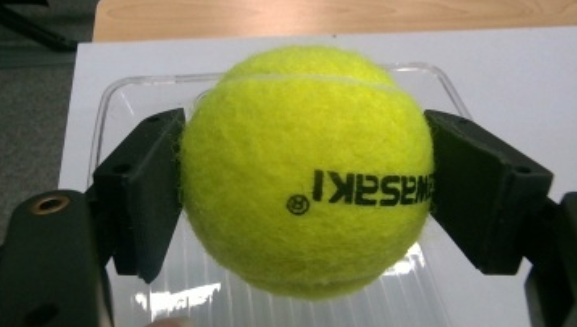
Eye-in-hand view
the ball at column 307, row 169 observed depth: 80 millimeters
the tray at column 112, row 105 depth from viewpoint: 145 millimeters
measured depth of pixel column 176, row 268: 180 millimeters
sensor-to-pixel column 165, row 210 distance: 89 millimeters
camera range to pixel column 474, row 118: 269 millimeters
